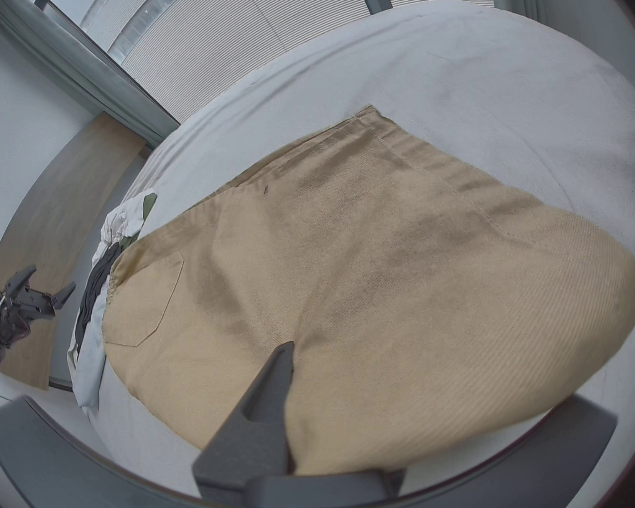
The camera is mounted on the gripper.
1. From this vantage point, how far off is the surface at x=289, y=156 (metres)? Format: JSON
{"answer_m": 0.195}
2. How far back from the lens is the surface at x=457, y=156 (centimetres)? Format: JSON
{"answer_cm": 11.7}
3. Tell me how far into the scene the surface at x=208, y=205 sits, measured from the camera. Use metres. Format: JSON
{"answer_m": 0.226}
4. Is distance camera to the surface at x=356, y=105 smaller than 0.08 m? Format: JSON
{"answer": false}
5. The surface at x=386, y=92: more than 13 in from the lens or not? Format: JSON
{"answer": false}
